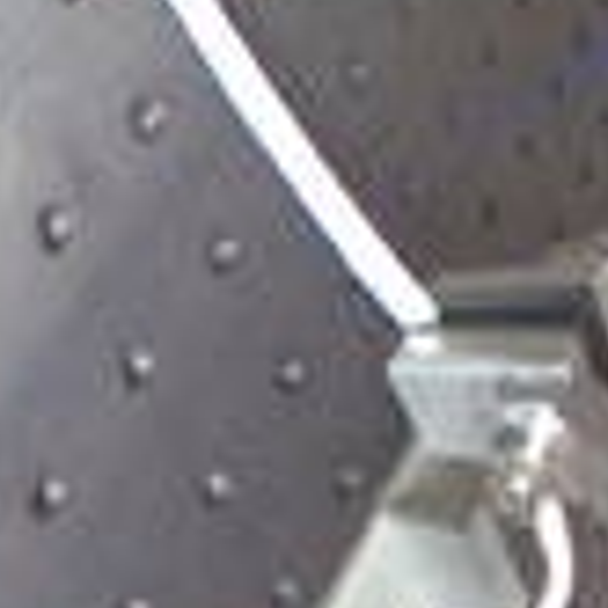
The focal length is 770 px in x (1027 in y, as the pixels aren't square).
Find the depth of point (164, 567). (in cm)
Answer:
13.4 centimeters
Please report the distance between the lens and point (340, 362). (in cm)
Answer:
16.3 centimeters
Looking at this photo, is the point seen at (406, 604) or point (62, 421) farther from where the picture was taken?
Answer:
the point seen at (406, 604)
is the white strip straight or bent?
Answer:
it looks straight in the part that's visible.
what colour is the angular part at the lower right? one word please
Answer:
grey
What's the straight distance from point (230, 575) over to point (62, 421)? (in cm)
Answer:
4.1 centimeters
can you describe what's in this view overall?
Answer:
it's a blurry close-up of a dark surface covered in rows of small holes or studs, with a bright white strip running diagonally across it. on the lower right there's a silvery-grey angular metal-looking part with a shiny fitting and a white curved piece below it.
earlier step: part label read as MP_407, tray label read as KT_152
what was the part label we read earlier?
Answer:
it was MP_407
